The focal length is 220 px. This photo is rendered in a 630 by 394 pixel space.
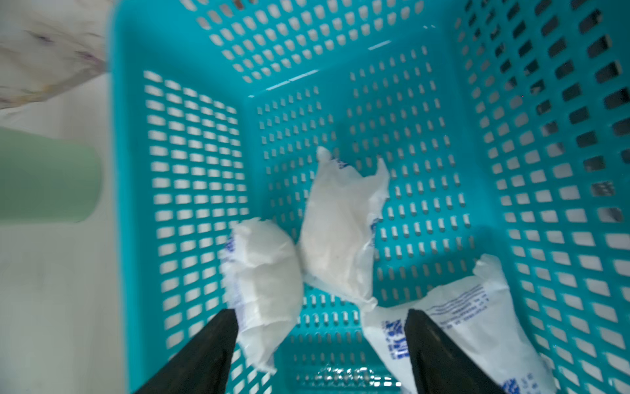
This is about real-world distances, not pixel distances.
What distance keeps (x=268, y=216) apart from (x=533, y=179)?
19.9 centimetres

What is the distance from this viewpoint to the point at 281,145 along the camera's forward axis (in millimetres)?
219

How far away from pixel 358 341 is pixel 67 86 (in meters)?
0.57

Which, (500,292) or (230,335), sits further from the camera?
(500,292)

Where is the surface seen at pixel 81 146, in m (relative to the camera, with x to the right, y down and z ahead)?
(-0.316, -0.061, 0.295)

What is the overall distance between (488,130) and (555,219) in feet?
0.22

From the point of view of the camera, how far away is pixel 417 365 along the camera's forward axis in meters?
0.08

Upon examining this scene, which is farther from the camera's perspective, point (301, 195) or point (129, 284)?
point (301, 195)

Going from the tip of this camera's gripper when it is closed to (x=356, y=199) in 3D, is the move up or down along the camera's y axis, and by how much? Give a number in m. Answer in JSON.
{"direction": "up", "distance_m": 0.048}

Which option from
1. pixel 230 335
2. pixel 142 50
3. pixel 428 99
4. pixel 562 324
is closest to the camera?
pixel 230 335

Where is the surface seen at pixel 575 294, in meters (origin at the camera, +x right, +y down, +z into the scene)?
(0.138, 0.049, 0.118)

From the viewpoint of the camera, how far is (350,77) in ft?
0.67

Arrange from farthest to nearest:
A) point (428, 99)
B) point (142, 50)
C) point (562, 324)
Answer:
point (428, 99) → point (142, 50) → point (562, 324)

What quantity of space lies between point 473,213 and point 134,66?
0.854 feet

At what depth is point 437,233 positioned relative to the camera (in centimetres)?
17.6

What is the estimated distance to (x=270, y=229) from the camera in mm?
170

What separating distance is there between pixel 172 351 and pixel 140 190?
9.4cm

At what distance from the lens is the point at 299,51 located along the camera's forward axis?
19.6 centimetres

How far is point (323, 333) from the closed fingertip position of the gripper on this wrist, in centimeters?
12.0

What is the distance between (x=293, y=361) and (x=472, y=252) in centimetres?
17.6

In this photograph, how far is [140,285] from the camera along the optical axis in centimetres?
12.8

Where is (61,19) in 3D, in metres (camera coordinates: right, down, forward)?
(-0.332, -0.212, 0.286)

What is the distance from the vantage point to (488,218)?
0.546 feet

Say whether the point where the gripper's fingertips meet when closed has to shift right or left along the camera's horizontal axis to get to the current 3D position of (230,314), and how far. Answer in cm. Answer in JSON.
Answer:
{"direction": "left", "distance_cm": 3.6}

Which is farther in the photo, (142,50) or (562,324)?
(142,50)

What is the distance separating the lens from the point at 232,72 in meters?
0.20

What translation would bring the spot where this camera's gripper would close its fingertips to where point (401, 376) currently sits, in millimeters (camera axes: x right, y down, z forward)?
(56, 62, 52)
